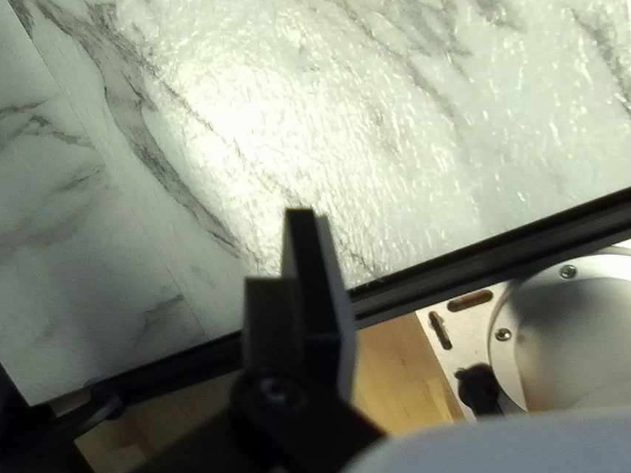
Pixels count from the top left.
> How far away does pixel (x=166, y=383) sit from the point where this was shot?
54.9 centimetres
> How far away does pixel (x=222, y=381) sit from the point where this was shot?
54.8 centimetres
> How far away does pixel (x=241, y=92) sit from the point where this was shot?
46.9 centimetres
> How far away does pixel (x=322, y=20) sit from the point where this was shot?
44.8 centimetres
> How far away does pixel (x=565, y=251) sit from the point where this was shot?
49.5 centimetres
